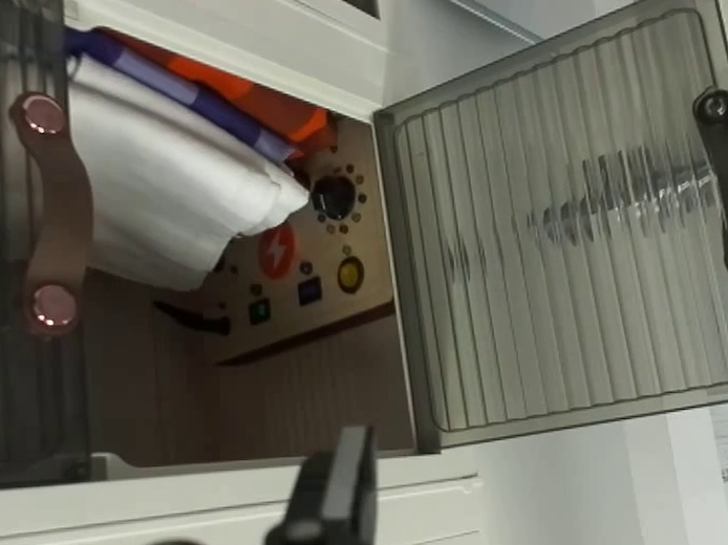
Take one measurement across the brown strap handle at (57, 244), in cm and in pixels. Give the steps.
Actual size ≈ 9.4 cm
Opposite edges: (46, 95), (65, 333)
Size in the image = sqrt((65 - 46)^2 + (333 - 95)^2) = 239 px
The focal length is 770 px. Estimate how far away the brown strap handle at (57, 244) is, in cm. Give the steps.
Depth = focal length * actual size / size in the image = 770 * 9.4 / 239 = 30.3 cm
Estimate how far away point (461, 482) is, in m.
0.440
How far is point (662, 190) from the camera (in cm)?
38.6
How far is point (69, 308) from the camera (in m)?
0.283
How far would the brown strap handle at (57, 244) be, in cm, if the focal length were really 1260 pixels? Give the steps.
Depth = focal length * actual size / size in the image = 1260 * 9.4 / 239 = 49.6 cm
